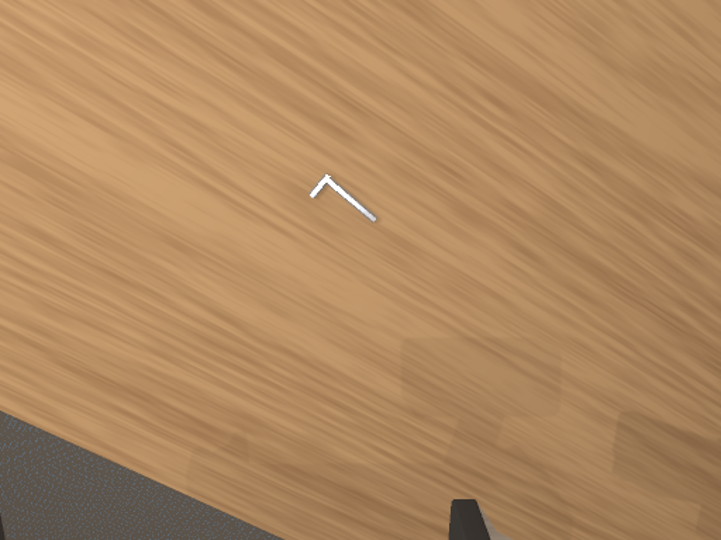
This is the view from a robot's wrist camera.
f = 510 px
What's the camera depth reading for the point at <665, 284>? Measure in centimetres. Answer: 37.3 centimeters
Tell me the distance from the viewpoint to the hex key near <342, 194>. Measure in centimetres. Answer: 33.7 centimeters
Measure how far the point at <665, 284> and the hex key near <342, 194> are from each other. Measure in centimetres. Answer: 24.5 centimeters
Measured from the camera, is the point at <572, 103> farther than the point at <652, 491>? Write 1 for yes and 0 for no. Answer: 0
